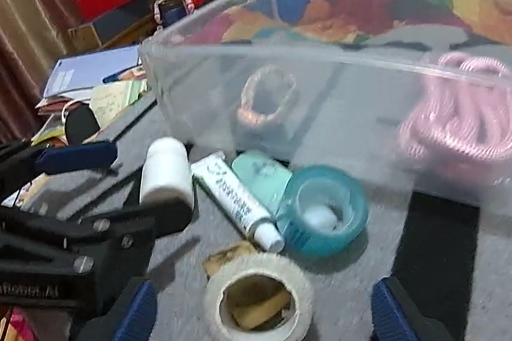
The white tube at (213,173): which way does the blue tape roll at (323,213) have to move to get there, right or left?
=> Left.
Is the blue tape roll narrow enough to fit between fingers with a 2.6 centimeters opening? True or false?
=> False.
